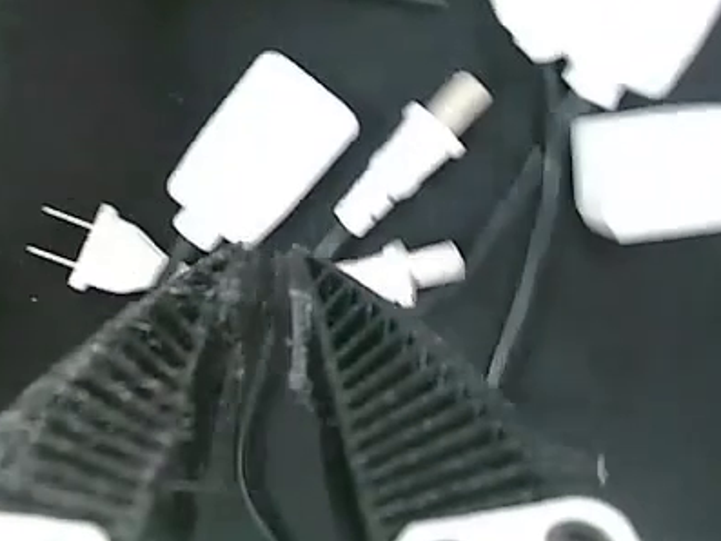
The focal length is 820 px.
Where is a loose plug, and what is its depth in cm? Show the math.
Pixel: (102, 249)
Opposite edges: (69, 283), (121, 218)
Size in pixels = sqrt((121 - 69)**2 + (283 - 218)**2) = 83 px
True size ~ 2.3 cm
Depth = focal length * true size / size in pixels = 820 * 2.3 / 83 = 22.7 cm
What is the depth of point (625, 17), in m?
0.220
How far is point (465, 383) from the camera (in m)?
0.100
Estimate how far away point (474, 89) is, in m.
0.223
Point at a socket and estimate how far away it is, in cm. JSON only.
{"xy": [266, 153], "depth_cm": 22.3}
